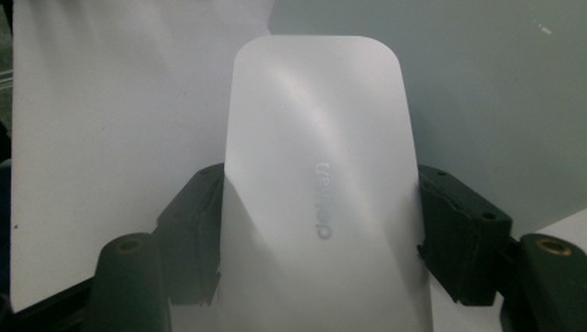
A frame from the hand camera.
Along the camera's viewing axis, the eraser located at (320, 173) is 8.6 centimetres out.
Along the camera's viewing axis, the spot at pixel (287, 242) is 8.1 centimetres out.
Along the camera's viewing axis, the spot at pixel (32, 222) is 15.2 centimetres out.
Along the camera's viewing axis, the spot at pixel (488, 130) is 11.6 centimetres out.
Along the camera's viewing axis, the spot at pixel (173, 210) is 7.2 centimetres out.
